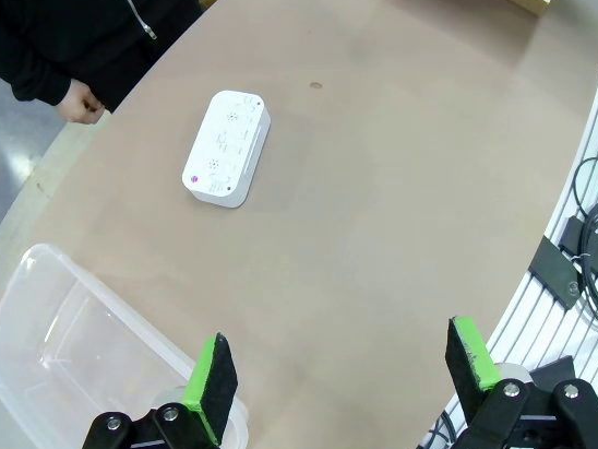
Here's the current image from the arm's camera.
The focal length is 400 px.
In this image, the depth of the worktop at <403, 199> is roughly 0.462 m.
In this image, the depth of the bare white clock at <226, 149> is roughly 0.450 m.
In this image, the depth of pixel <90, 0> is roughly 0.498 m.
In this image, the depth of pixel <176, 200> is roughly 0.492 m.
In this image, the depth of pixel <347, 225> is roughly 0.462 m.
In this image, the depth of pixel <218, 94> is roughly 0.468 m.
